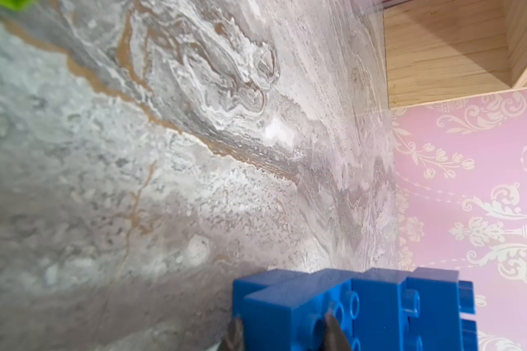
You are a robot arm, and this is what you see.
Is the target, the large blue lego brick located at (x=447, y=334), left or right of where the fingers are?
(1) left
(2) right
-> 2
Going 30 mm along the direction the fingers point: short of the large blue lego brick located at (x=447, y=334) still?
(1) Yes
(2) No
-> 2
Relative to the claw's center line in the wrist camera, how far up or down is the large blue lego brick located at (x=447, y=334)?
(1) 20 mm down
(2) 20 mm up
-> 1
